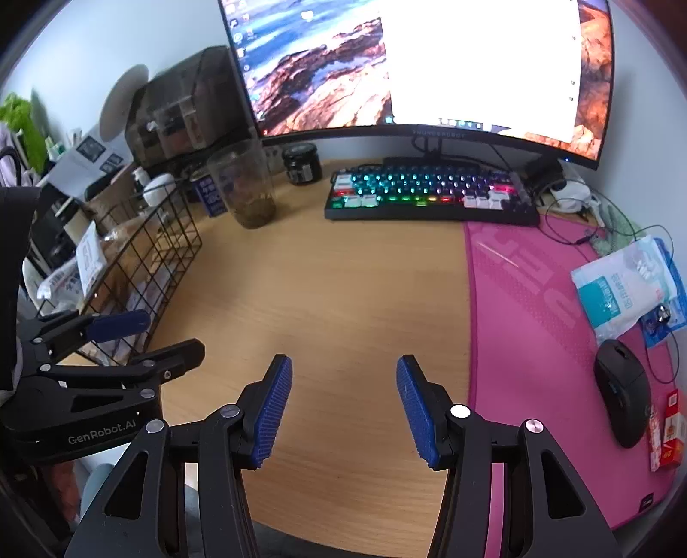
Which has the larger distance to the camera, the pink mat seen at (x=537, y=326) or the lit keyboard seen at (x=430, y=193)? the lit keyboard
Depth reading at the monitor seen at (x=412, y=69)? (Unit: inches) 9.4 inches
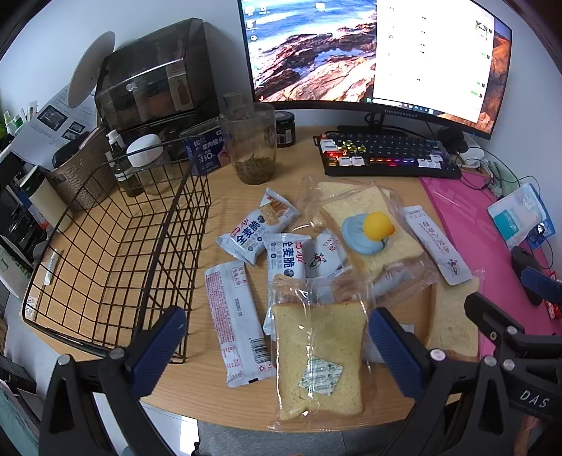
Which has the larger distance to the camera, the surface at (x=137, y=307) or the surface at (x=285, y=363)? the surface at (x=137, y=307)
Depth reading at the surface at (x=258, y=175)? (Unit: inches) 14.0 inches
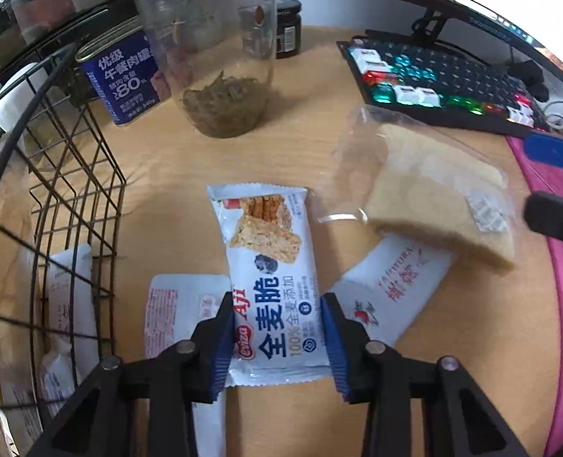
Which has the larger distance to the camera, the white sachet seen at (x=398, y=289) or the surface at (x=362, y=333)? the white sachet seen at (x=398, y=289)
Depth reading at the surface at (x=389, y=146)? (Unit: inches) 5.9 inches
